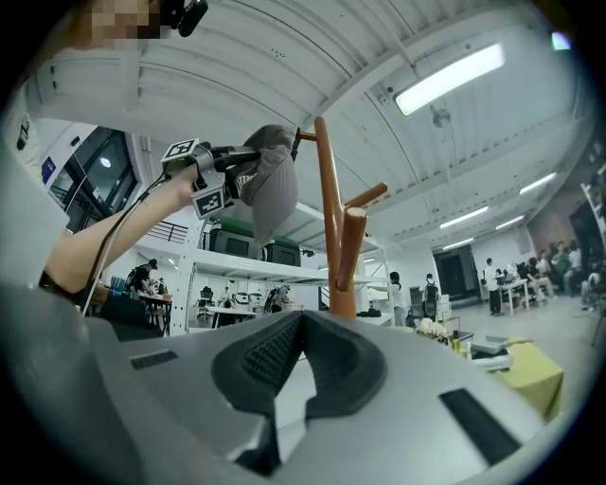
How far back from the lens is the spot at x=278, y=247 in feet?

2.8

How far back from the lens is the spot at x=348, y=127 in feet?

4.0

How far back from the lens is the spot at x=389, y=134 in feet?

4.0

